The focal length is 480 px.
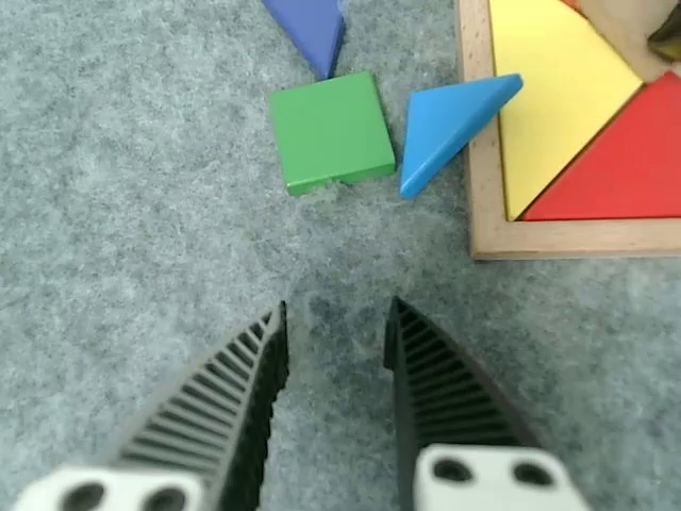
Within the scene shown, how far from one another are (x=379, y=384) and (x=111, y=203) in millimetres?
109

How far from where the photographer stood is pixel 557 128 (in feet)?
0.49

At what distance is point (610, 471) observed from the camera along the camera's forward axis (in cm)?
13.6

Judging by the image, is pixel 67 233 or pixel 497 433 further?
pixel 67 233

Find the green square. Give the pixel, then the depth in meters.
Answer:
[330,130], 0.154 meters

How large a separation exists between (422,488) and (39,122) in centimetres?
17.9

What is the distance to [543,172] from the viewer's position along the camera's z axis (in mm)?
146

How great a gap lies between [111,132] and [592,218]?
0.533 feet

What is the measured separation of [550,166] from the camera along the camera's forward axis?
0.15m

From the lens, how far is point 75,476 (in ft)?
0.23

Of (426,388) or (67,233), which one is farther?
(67,233)

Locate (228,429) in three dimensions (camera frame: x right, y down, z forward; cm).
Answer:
(-2.0, 3.1, 8.7)

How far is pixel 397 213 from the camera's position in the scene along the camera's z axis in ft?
0.51

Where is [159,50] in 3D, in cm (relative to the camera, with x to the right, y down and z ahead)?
(-6.6, -7.6, 17.8)

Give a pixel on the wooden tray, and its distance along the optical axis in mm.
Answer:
[485,201], 146 mm

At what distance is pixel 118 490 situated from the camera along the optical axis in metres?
0.07

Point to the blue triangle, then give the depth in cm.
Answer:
[446, 122], 14.8 cm

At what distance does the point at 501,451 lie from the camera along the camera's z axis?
77mm

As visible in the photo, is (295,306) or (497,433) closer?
(497,433)

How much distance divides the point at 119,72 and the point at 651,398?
0.675 ft
